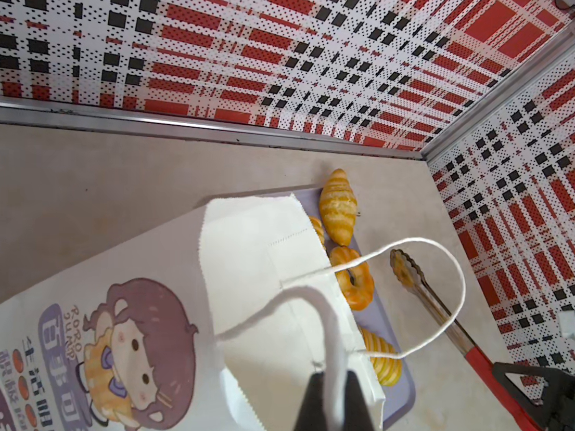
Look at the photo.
[request] Is the croissant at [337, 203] narrow enough for the robot's fingers, which open to 6.4 inches? Write 1 for yes and 0 for no.
[reply] 1
[request] With respect to the lilac tray at [372, 318], does the croissant appear down or up in the frame?
[reply] up
